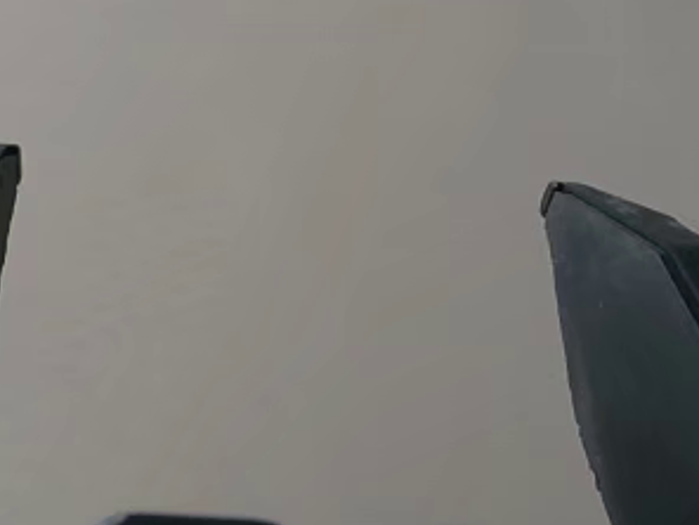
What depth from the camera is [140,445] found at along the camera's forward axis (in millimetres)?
170

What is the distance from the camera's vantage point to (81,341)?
0.627 ft

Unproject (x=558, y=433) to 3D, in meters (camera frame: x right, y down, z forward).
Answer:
(0.034, 0.028, 0.165)

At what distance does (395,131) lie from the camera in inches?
9.10

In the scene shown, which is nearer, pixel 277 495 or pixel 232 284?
pixel 277 495

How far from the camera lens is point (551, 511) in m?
0.155

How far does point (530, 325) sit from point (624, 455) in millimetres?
79

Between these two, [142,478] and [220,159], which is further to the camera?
[220,159]

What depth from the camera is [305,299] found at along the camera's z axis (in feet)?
0.629

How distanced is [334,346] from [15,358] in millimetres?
67

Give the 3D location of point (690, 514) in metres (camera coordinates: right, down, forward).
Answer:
(0.030, 0.022, 0.091)

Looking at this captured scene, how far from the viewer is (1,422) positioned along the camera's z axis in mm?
178

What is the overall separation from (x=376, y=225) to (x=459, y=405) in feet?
0.165

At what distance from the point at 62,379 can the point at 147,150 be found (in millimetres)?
76

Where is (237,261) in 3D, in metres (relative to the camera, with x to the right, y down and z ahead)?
(-0.024, 0.000, 0.203)

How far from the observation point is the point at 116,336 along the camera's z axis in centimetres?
19.1

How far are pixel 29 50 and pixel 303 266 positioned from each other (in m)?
0.151

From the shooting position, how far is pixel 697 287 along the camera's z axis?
0.095 metres

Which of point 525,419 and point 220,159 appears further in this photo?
point 220,159

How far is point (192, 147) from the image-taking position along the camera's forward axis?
0.780 feet
